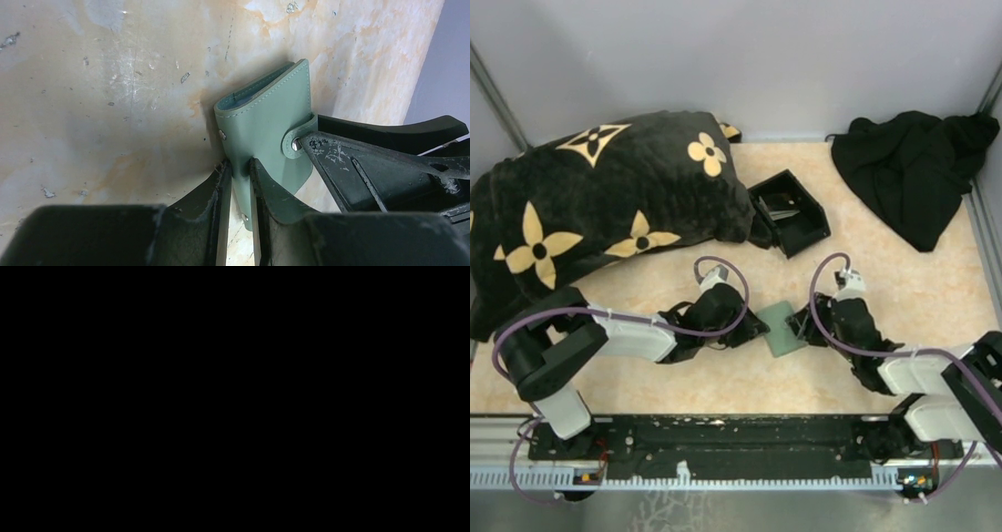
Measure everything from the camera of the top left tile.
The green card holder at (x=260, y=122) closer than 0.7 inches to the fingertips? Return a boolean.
False
